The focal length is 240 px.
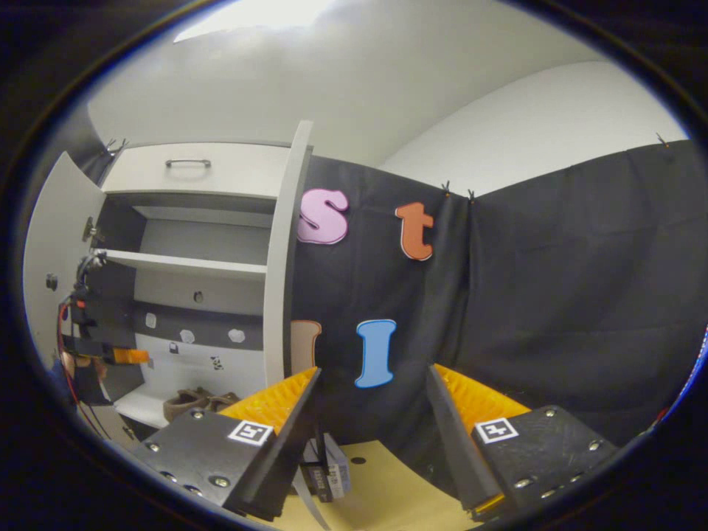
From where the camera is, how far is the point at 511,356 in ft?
2.13

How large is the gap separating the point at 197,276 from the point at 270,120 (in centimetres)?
215.0

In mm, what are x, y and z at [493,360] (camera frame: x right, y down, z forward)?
(508, 401, 706)

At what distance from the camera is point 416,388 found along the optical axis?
2.508 feet

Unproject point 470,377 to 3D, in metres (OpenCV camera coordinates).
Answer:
(0.449, 0.499, 0.753)

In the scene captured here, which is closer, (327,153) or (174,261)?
(174,261)

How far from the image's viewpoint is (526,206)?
781 millimetres

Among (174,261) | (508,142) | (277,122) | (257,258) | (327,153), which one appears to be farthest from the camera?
(327,153)

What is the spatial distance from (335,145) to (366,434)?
296.3 cm

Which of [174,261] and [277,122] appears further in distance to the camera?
[277,122]

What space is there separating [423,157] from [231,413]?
2.42 m

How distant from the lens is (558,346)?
0.51 m

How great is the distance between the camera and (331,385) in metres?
0.67

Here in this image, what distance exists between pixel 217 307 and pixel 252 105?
2.17 metres

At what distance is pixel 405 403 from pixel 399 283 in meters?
0.53

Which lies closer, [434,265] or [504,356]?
[504,356]

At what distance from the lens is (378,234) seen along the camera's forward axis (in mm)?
837

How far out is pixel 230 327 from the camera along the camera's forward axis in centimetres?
60.7

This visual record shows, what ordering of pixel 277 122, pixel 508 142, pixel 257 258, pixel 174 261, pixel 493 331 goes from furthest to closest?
pixel 277 122 > pixel 508 142 > pixel 493 331 > pixel 257 258 > pixel 174 261

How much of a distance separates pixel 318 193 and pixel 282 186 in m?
0.64

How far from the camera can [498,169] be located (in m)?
1.11

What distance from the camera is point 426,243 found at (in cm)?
90.7

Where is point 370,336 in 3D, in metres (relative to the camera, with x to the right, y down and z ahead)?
(0.052, 0.266, 0.748)
